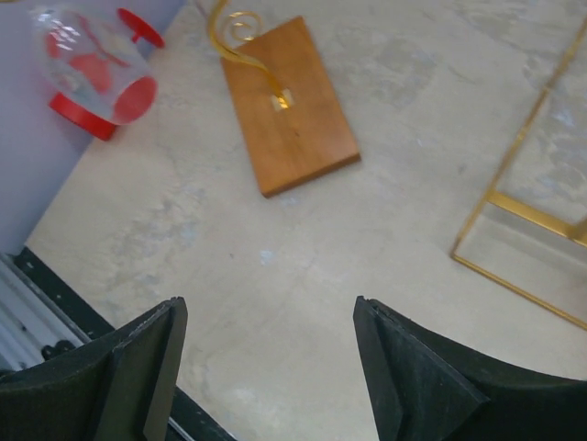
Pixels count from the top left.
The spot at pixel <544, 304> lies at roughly 364 mm from the camera.
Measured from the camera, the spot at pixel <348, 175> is 449 mm away.
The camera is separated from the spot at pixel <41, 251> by 547 mm.
